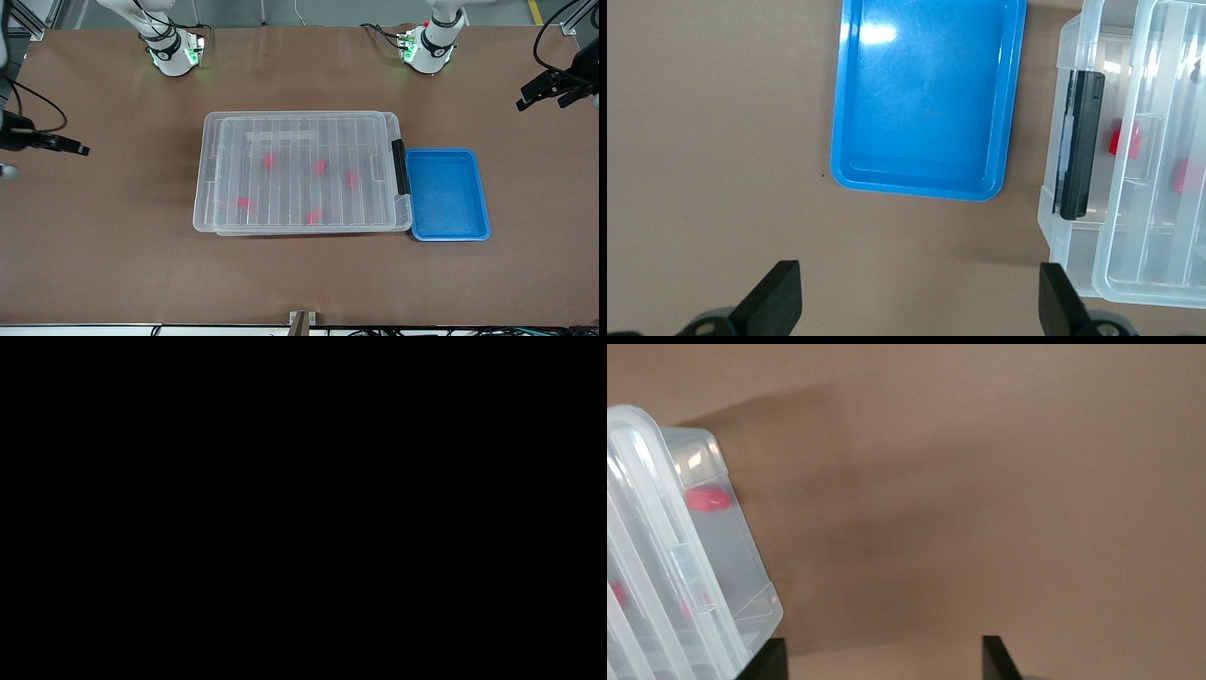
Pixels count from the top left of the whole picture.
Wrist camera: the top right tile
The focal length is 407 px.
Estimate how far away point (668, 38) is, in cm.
59.7
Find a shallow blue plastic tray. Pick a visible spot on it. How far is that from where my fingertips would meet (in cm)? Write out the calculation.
Where the fingertips would meet: pixel (920, 286), depth ≈ 16.4 cm
Shallow blue plastic tray: pixel (927, 79), depth ≈ 62.3 cm
Forward = object depth - fingertip depth = 62.3 - 16.4 = 45.9 cm
Right of the fingertips ≈ -1.8 cm
Down from the fingertips ≈ -14.4 cm
Straight-line distance = sqrt(forward^2 + right^2 + down^2) = sqrt(45.9^2 + (-1.8)^2 + (-14.4)^2) = 48.1 cm
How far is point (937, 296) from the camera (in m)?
0.682
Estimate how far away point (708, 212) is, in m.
0.641
